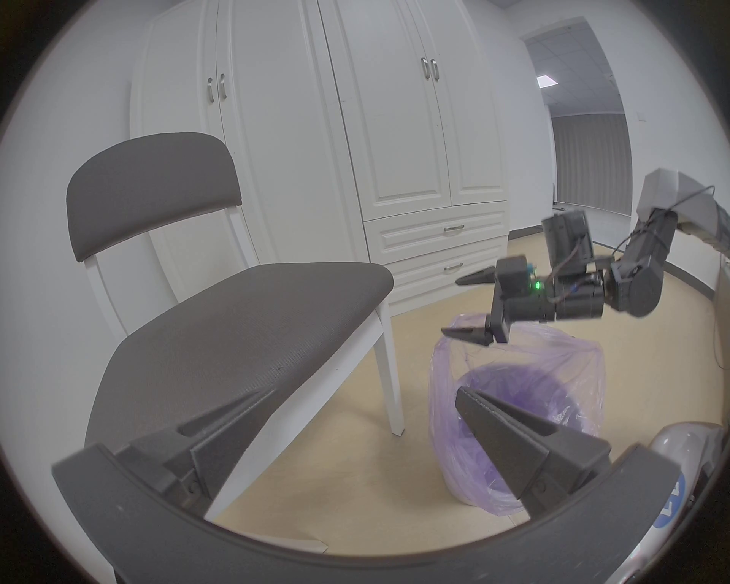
The range from the camera to the surface at (284,148) is 20.7 inches.
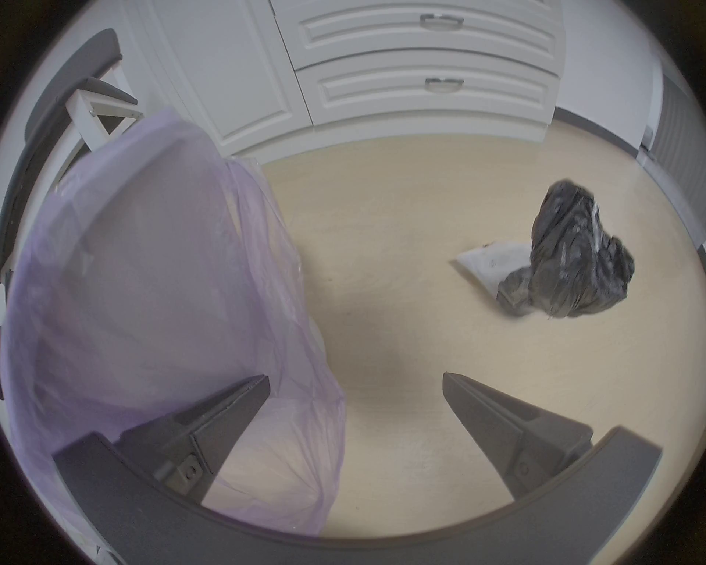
The range from the camera to the surface at (353,430) is 7.1 inches.
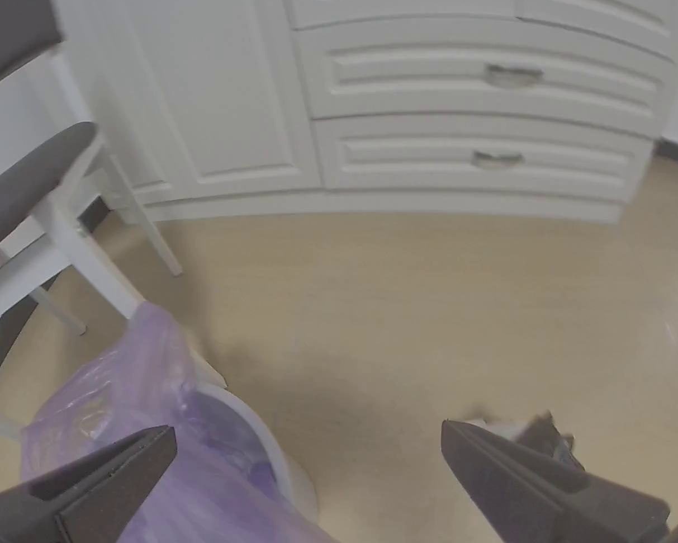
The range from the camera to the surface at (440,470) is 14.1 inches.
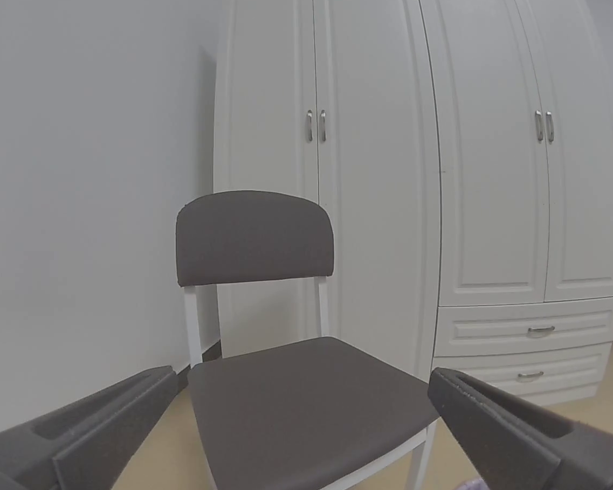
The range from the camera to the surface at (108,116) is 28.5 inches.
